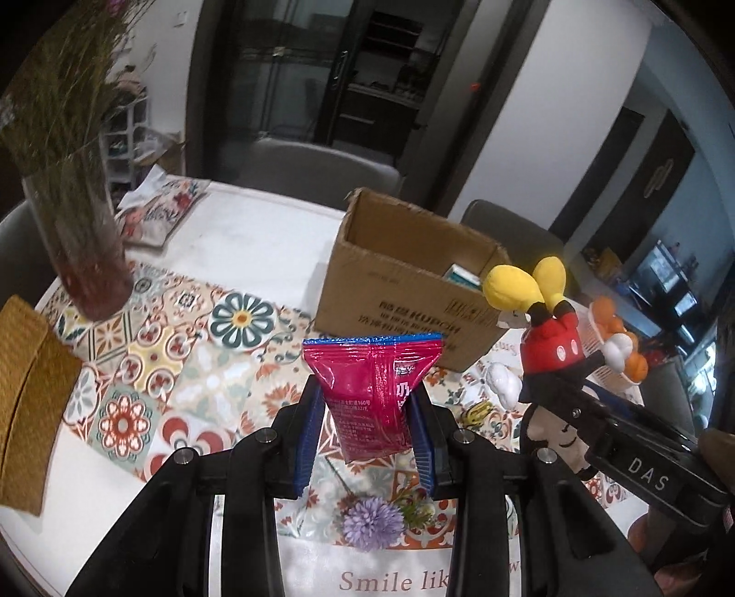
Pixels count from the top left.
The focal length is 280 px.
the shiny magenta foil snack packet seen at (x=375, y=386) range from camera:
4.1 inches
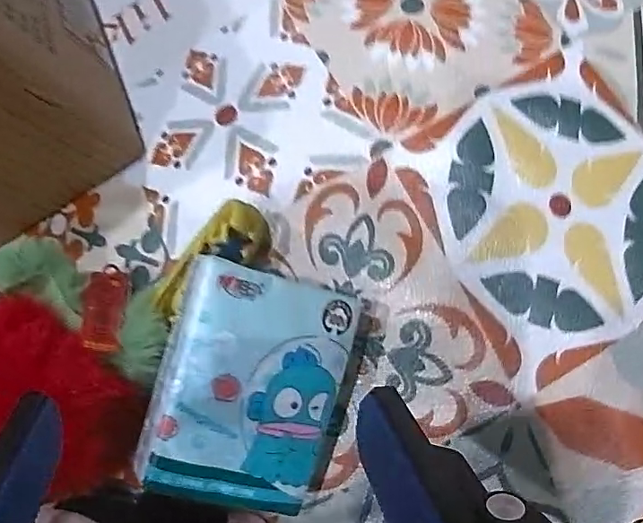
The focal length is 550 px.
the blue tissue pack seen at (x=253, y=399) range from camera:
6.1 inches
